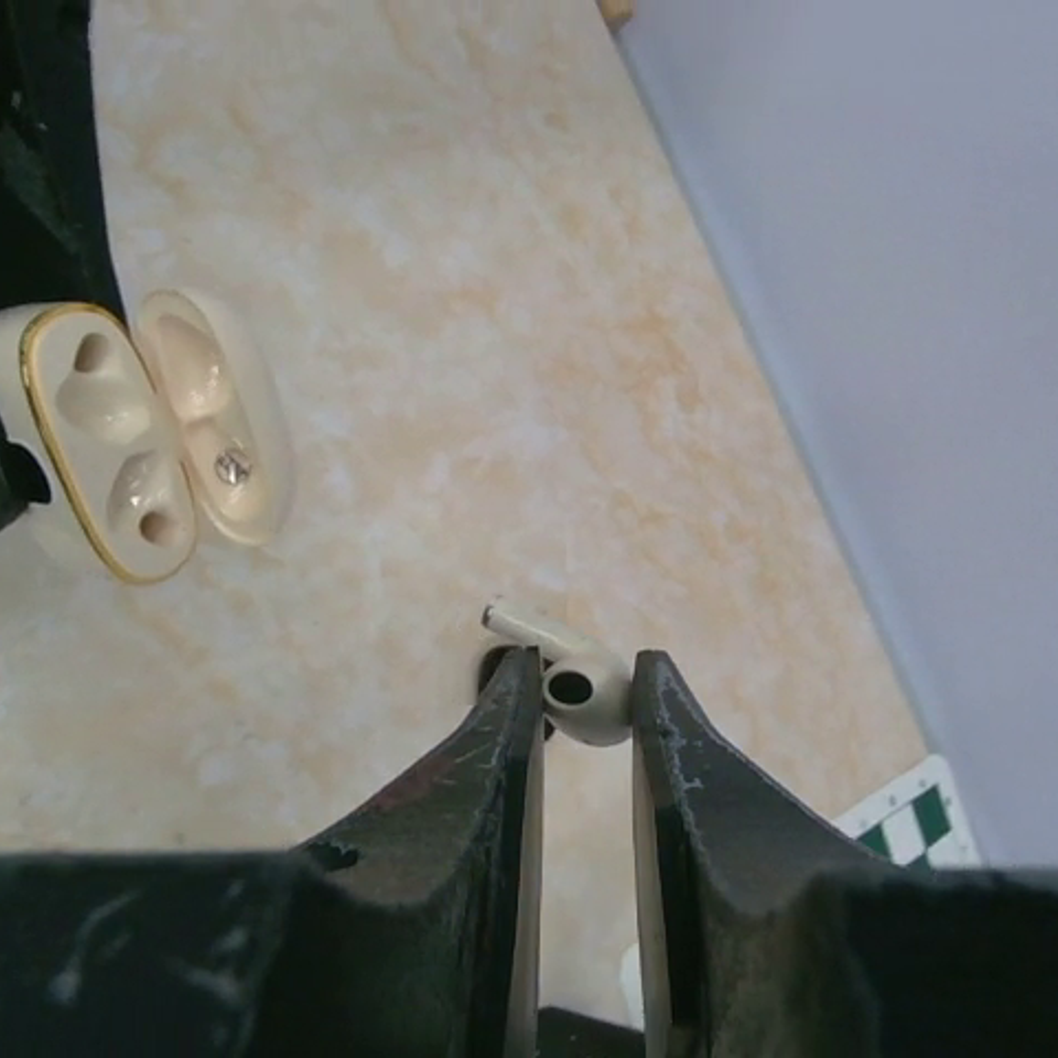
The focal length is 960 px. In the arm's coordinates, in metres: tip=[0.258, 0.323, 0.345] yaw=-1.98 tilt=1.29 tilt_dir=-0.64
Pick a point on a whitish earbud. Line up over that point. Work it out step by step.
Whitish earbud: pixel (589, 677)
Going straight down, the gripper lands at: (114, 796)
Offset right in the picture ≈ -0.005 m (measured in the arm's xy plane; from this camera angle, the point appears right of the landing spot)
Offset up in the picture ≈ -0.003 m
Picture right, in the arm's axes = (cos(yaw), sin(yaw)) = (cos(-1.98), sin(-1.98)) = (-0.398, -0.917)
Picture up, in the arm's axes = (-sin(yaw), cos(yaw)) = (0.917, -0.398)
Move = offset right * picture right + offset up * picture up = -0.005 * (-0.398, -0.917) + (-0.003) * (0.917, -0.398) = (-0.001, 0.006) m
New position = tip + move = (0.258, 0.323) + (-0.001, 0.006) = (0.257, 0.329) m
Length of the move = sqrt((-0.001)^2 + 0.006^2) = 0.006 m
Already lined up (within 0.02 m)? 0.006 < 0.02, so yes
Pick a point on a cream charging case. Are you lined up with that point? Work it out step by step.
Cream charging case: pixel (142, 413)
Going straight down, the gripper lands at: (114, 796)
Offset right in the picture ≈ -0.060 m (measured in the arm's xy plane; from this camera angle, the point appears right of the landing spot)
Offset up in the picture ≈ 0.049 m
Picture right, in the arm's axes = (cos(yaw), sin(yaw)) = (cos(-1.98), sin(-1.98)) = (-0.398, -0.917)
Picture up, in the arm's axes = (-sin(yaw), cos(yaw)) = (0.917, -0.398)
Move = offset right * picture right + offset up * picture up = -0.060 * (-0.398, -0.917) + 0.049 * (0.917, -0.398) = (0.069, 0.036) m
New position = tip + move = (0.258, 0.323) + (0.069, 0.036) = (0.327, 0.359) m
Length of the move = sqrt(0.069^2 + 0.036^2) = 0.078 m
Lined up (within 0.02 m)? 0.078 >= 0.02, so no
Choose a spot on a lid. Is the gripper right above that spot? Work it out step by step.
Lid: pixel (208, 369)
Going straight down, the gripper lands at: (114, 796)
Offset right in the picture ≈ -0.051 m (measured in the arm's xy plane; from this camera angle, the point appears right of the landing spot)
Offset up in the picture ≈ 0.057 m
Picture right, in the arm's axes = (cos(yaw), sin(yaw)) = (cos(-1.98), sin(-1.98)) = (-0.398, -0.917)
Picture up, in the arm's axes = (-sin(yaw), cos(yaw)) = (0.917, -0.398)
Move = offset right * picture right + offset up * picture up = -0.051 * (-0.398, -0.917) + 0.057 * (0.917, -0.398) = (0.073, 0.024) m
New position = tip + move = (0.258, 0.323) + (0.073, 0.024) = (0.331, 0.347) m
Length of the move = sqrt(0.073^2 + 0.024^2) = 0.077 m
Lined up (within 0.02 m)? 0.077 >= 0.02, so no
